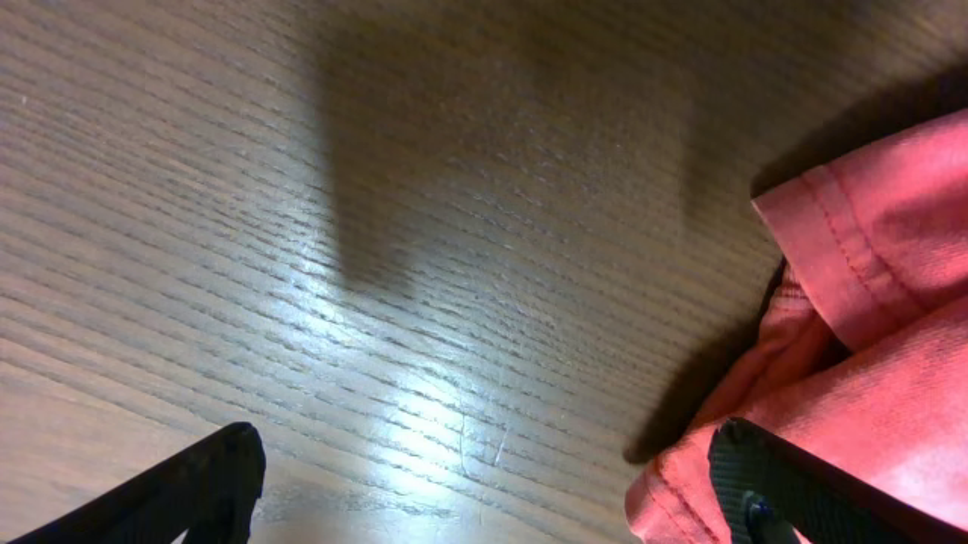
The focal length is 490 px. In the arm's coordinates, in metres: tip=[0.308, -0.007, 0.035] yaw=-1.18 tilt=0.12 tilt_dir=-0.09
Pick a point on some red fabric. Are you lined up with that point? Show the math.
Red fabric: at (865, 219)
Spot straight below the gripper: (476, 332)
Offset right in the picture ≈ 0.096 m
Offset up in the picture ≈ 0.036 m
Picture right, in the arm's axes = (cos(yaw), sin(yaw)) = (cos(-1.18), sin(-1.18)) = (0.381, -0.925)
Picture up, in the arm's axes = (-sin(yaw), cos(yaw)) = (0.925, 0.381)
Move = offset right × picture right + offset up × picture up = 0.096 × (0.381, -0.925) + 0.036 × (0.925, 0.381) = (0.070, -0.075) m
Target = tip + move = (0.308, -0.007) + (0.070, -0.075) = (0.378, -0.082) m
Distance to move = √(0.070² + (-0.075)²) = 0.103 m
Lined up (within 0.02 m)? 0.103 ≥ 0.02, so no
